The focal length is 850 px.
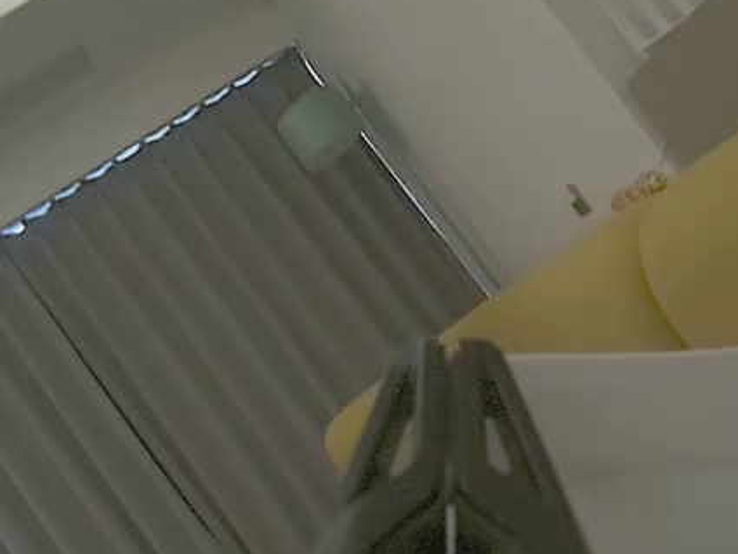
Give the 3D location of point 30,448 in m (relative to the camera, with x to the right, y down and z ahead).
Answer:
(-1.345, 0.688, 3.486)

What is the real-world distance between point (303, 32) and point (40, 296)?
1547 mm

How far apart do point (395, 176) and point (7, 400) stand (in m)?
1.846

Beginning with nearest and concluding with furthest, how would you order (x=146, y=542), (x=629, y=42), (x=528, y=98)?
1. (x=629, y=42)
2. (x=528, y=98)
3. (x=146, y=542)

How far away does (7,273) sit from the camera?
3.609 meters

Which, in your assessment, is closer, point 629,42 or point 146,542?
point 629,42

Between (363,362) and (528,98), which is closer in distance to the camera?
(528,98)

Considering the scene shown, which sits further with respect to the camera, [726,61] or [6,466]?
[6,466]

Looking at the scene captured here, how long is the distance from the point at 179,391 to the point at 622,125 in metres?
2.329

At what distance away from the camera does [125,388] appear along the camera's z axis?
3550mm

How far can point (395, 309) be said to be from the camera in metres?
3.694

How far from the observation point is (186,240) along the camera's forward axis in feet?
12.045

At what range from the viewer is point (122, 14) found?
134.06 inches

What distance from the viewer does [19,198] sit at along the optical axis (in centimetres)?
360.9

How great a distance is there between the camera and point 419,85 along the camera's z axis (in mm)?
2806

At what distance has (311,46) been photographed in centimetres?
369.5

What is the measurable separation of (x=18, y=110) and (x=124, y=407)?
4.173 ft

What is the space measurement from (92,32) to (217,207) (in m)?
0.840

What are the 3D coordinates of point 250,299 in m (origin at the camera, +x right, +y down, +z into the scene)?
(-0.494, 0.095, 3.650)

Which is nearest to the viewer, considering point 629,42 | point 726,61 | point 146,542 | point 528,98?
point 726,61

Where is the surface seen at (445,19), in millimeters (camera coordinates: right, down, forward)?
(210, -702, 2313)

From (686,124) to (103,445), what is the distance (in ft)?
8.895

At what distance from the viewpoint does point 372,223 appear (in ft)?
12.313
